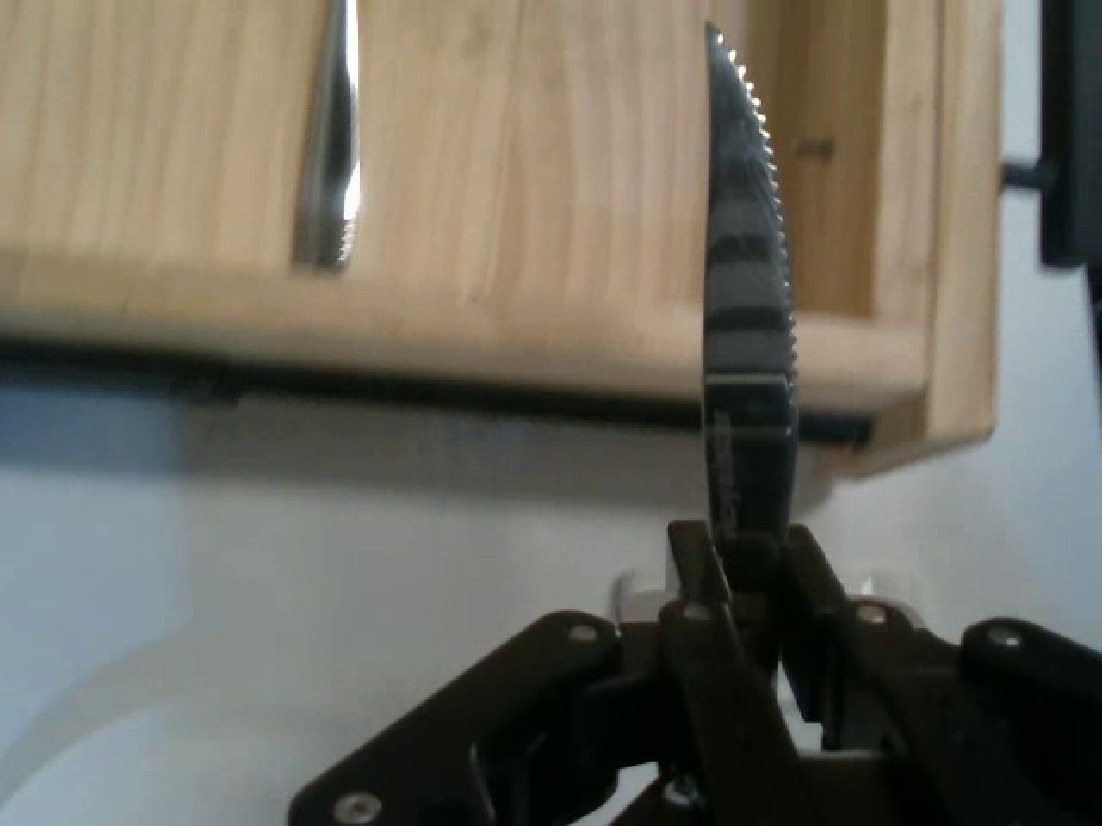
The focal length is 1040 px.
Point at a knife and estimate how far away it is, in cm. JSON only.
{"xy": [744, 291], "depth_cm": 16.8}
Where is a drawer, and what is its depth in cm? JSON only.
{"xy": [515, 174], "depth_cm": 37.7}
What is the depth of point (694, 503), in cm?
36.4
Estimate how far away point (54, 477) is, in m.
0.356
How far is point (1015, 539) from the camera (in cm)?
36.5
